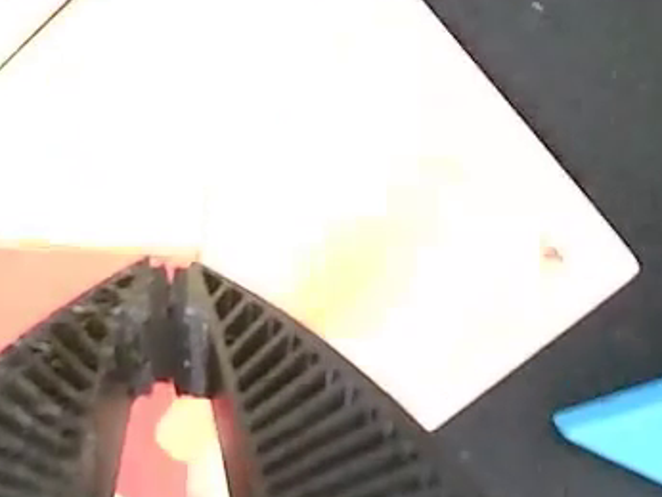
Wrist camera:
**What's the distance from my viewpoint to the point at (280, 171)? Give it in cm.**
16.7 cm

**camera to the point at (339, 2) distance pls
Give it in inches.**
6.2 in

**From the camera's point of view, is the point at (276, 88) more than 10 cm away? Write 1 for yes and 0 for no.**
1

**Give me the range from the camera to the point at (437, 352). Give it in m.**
0.186 m

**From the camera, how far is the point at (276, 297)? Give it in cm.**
17.7 cm

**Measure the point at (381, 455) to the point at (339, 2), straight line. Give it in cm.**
9.3 cm

